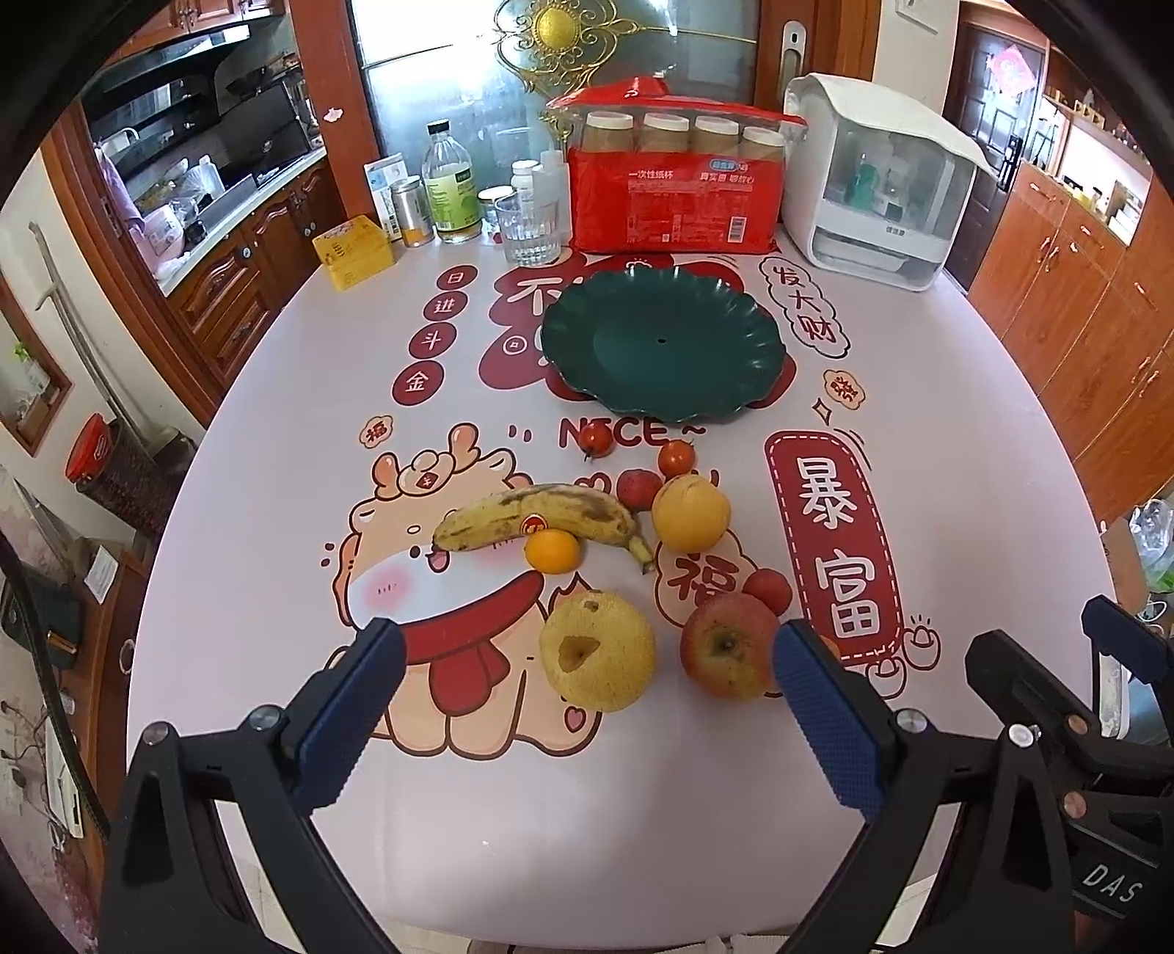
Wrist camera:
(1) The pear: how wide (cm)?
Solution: 6.6
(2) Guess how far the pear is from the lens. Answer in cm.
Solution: 23.0
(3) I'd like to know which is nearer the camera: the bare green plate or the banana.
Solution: banana
